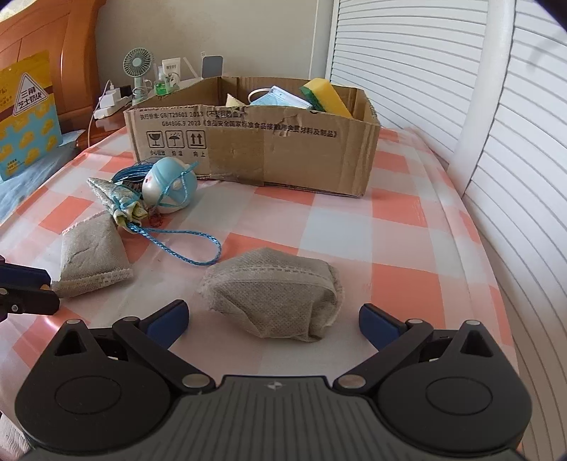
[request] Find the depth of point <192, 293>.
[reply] About 161 mm.
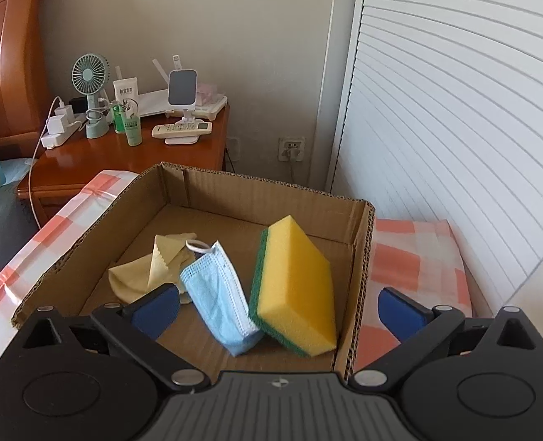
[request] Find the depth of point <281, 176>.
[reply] About 1065 mm.
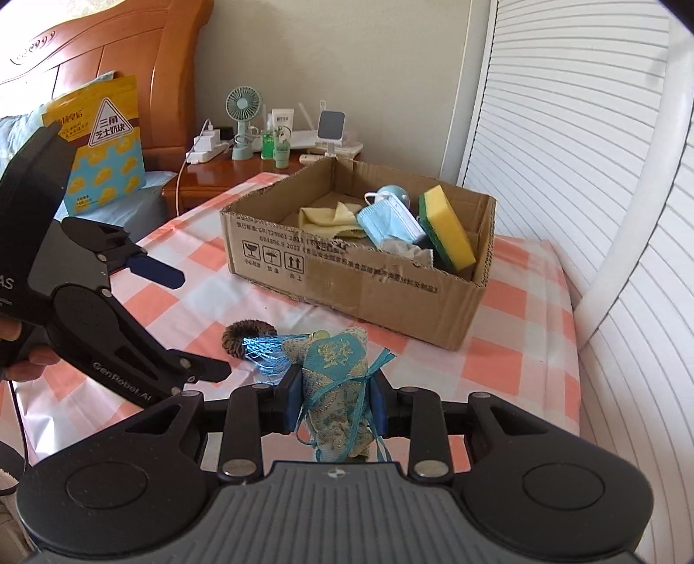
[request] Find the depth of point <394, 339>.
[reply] About 292 mm.
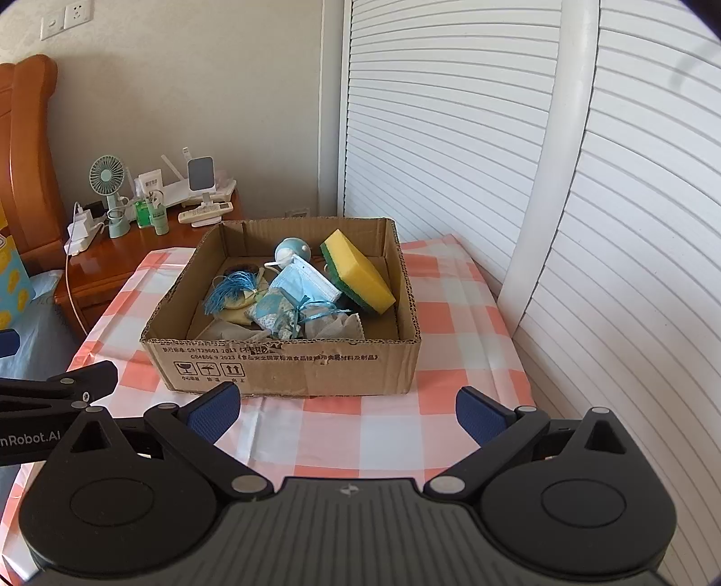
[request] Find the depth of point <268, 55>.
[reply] About 737 mm.
